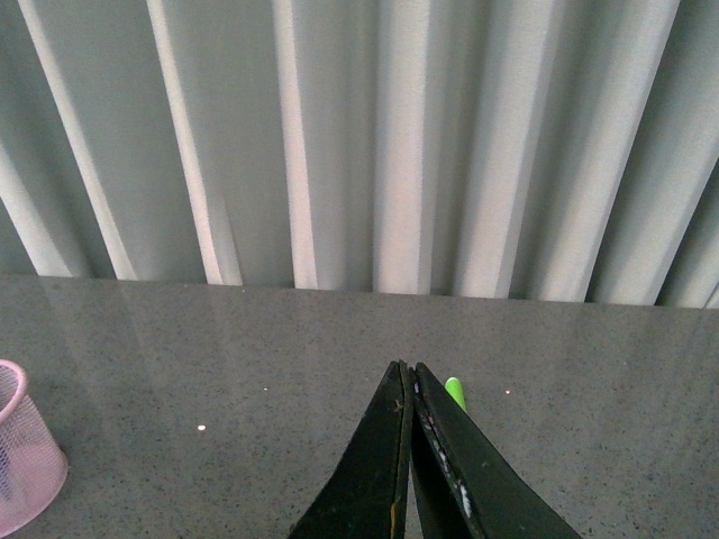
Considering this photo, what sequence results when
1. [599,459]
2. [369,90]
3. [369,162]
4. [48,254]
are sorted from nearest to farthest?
[599,459], [369,90], [369,162], [48,254]

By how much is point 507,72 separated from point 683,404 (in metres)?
0.370

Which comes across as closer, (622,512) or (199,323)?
(622,512)

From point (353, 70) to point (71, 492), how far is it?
47.7cm

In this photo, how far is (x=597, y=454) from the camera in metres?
0.381

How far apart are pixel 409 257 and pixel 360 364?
162 millimetres

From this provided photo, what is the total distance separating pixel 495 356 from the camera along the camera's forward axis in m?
0.492

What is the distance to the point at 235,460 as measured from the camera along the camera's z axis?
37.4 cm

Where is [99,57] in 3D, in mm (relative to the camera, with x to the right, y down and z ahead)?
(-278, -232, 472)

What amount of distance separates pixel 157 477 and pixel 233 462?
0.197 ft

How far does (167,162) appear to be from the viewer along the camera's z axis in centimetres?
56.7

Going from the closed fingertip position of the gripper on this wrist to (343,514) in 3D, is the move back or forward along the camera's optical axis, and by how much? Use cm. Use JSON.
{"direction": "back", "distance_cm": 4.2}

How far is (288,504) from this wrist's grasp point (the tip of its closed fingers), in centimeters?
29.1

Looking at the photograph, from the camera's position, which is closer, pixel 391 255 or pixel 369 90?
pixel 369 90

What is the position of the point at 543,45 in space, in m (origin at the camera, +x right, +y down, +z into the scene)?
(0.173, -0.217, 0.419)

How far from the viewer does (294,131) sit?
0.485 m

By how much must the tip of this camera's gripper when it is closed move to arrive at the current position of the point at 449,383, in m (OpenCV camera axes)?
(0.079, 0.083, 0.333)

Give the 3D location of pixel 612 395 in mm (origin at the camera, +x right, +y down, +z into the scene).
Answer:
(250, 120, 440)

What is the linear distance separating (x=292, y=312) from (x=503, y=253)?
0.899 ft

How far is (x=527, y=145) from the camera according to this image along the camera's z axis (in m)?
0.477

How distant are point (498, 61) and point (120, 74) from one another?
407 mm

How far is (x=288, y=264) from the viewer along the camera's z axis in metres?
0.628

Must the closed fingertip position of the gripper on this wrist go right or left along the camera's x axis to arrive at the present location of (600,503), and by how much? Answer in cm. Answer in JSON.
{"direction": "right", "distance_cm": 17.8}

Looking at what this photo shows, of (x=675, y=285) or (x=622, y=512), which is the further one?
(x=675, y=285)

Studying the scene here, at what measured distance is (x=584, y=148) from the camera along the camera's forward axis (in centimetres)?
48.7

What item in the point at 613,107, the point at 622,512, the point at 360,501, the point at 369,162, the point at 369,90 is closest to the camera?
the point at 360,501

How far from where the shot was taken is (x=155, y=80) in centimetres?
50.9
